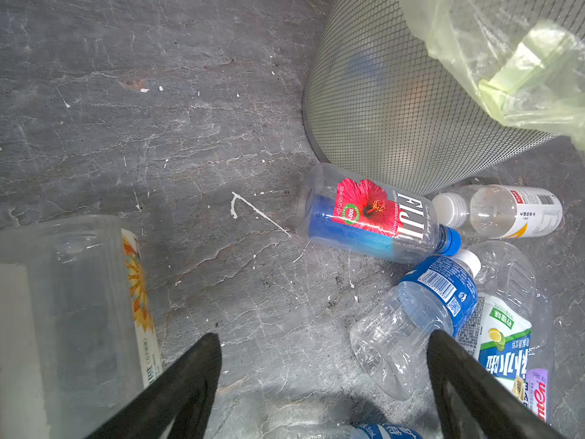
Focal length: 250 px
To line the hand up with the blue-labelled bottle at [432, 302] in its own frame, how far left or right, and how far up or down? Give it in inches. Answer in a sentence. It's 3.7 in to the right and 2.9 in down in the gripper's frame.
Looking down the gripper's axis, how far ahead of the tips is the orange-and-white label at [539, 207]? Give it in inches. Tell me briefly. Something like 8.4 in.
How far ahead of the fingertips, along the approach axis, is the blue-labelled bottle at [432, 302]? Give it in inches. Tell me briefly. About 3.7 in, forward only.
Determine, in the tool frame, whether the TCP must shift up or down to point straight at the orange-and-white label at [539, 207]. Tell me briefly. Move the gripper down.
